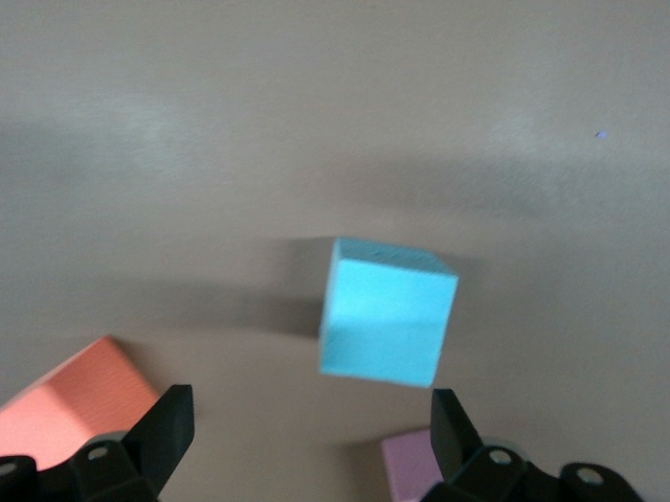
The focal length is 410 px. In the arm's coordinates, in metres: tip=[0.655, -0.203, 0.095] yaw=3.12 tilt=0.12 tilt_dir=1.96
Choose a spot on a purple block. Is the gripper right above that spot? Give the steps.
Purple block: pixel (412, 471)
Where the gripper would land: (314, 320)
Error right in the image ≈ 0.059 m
Error up in the image ≈ -0.090 m
Image right, in the arm's axes = (cos(yaw), sin(yaw)) = (cos(3.12), sin(3.12)) = (-1.000, 0.022)
Image up, in the arm's axes = (-sin(yaw), cos(yaw)) = (-0.022, -1.000)
Move = error right × image right + error up × image up = 0.059 × (-1.000, 0.022) + (-0.090) × (-0.022, -1.000) = (-0.057, 0.091) m
Goal = tip + move = (0.655, -0.203) + (-0.057, 0.091) = (0.598, -0.112) m
Distance to move = √((-0.057)² + 0.091²) = 0.107 m
Lined up (within 0.02 m)? 0.107 ≥ 0.02, so no
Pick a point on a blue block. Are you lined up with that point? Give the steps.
Blue block: pixel (389, 293)
Where the gripper would land: (314, 320)
Error right in the image ≈ 0.038 m
Error up in the image ≈ 0.037 m
Image right, in the arm's axes = (cos(yaw), sin(yaw)) = (cos(3.12), sin(3.12)) = (-1.000, 0.022)
Image up, in the arm's axes = (-sin(yaw), cos(yaw)) = (-0.022, -1.000)
Move = error right × image right + error up × image up = 0.038 × (-1.000, 0.022) + 0.037 × (-0.022, -1.000) = (-0.039, -0.036) m
Goal = tip + move = (0.655, -0.203) + (-0.039, -0.036) = (0.616, -0.239) m
Distance to move = √((-0.039)² + (-0.036)²) = 0.053 m
Lined up (within 0.02 m)? 0.053 ≥ 0.02, so no
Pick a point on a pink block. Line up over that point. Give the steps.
Pink block: pixel (96, 394)
Where the gripper would land: (314, 320)
Error right in the image ≈ -0.123 m
Error up in the image ≈ -0.026 m
Image right, in the arm's axes = (cos(yaw), sin(yaw)) = (cos(3.12), sin(3.12)) = (-1.000, 0.022)
Image up, in the arm's axes = (-sin(yaw), cos(yaw)) = (-0.022, -1.000)
Move = error right × image right + error up × image up = -0.123 × (-1.000, 0.022) + (-0.026) × (-0.022, -1.000) = (0.124, 0.023) m
Goal = tip + move = (0.655, -0.203) + (0.124, 0.023) = (0.779, -0.180) m
Distance to move = √(0.124² + 0.023²) = 0.126 m
Lined up before the move (within 0.02 m)? 0.126 ≥ 0.02, so no
